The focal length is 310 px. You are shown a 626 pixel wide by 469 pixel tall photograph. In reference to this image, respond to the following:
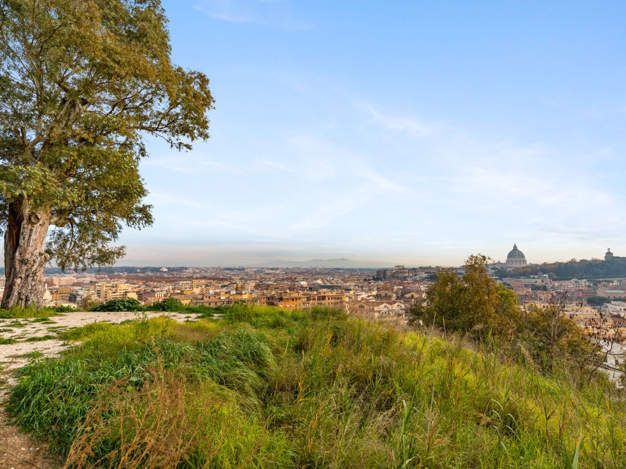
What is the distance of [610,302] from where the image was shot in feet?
52.8

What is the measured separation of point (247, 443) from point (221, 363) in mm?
1812

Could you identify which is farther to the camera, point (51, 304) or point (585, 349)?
point (51, 304)

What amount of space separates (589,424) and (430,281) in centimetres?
2259

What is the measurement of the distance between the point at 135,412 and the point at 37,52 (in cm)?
1404

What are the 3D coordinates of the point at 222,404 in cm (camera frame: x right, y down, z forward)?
(-83, 157, 288)

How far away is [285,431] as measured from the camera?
2785mm

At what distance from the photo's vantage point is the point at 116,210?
41.1 ft

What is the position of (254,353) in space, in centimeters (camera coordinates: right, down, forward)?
(-87, 179, 465)

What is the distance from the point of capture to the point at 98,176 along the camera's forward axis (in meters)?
11.0

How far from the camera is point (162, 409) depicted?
89.1 inches

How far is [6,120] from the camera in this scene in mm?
11734

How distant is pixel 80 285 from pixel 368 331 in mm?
47345

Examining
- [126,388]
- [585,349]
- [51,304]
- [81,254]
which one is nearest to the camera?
[126,388]

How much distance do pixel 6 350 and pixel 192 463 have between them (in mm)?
5978

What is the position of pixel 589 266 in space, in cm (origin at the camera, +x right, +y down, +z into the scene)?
(3316, 386, 3613)

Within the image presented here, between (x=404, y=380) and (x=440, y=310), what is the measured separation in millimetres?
17427

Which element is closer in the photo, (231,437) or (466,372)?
(231,437)

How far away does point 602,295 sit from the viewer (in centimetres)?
1950

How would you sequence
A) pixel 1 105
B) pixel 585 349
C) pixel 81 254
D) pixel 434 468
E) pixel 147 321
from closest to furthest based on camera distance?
pixel 434 468 < pixel 147 321 < pixel 585 349 < pixel 1 105 < pixel 81 254

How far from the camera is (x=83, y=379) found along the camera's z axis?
339cm

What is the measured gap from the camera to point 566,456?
5.45ft

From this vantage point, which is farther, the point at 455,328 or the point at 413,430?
the point at 455,328
